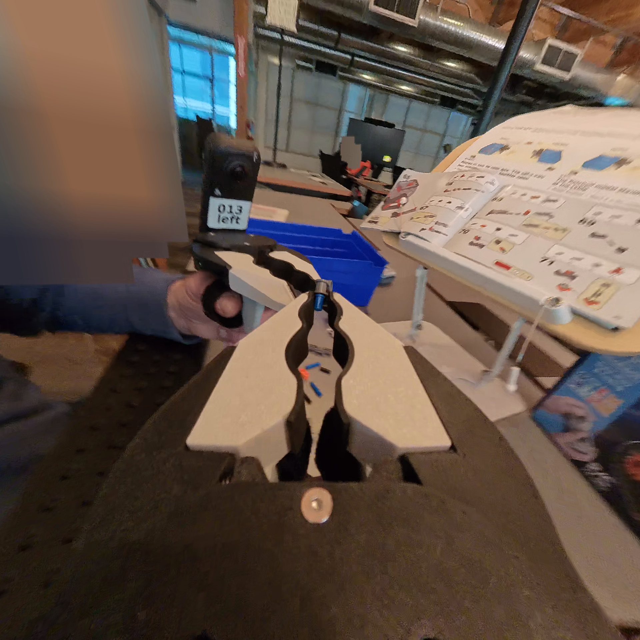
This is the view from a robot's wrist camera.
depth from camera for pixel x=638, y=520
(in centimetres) 25 centimetres
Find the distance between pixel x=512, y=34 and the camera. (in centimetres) 82 centimetres
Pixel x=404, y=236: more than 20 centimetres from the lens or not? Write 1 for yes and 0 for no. 1
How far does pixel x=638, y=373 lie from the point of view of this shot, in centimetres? 27 centimetres
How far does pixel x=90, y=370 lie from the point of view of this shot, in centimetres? 126 centimetres
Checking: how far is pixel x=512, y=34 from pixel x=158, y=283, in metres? 1.24 metres
